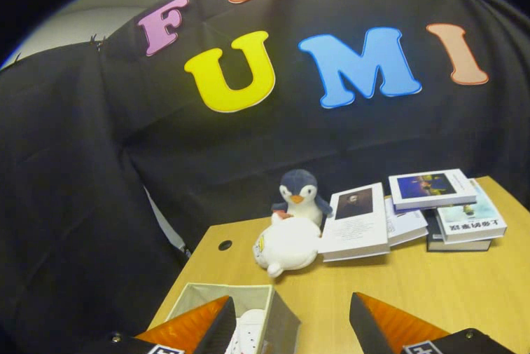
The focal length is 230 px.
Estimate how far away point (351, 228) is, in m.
0.55
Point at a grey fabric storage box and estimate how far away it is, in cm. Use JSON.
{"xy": [246, 294], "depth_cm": 37.9}
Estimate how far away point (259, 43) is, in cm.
57.0
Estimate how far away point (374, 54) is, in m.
0.54
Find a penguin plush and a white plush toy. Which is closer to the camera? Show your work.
Penguin plush: pixel (304, 205), depth ≈ 62.3 cm
White plush toy: pixel (286, 245), depth ≈ 54.1 cm
Compare the depths: 54.1 < 62.3
Closer: white plush toy
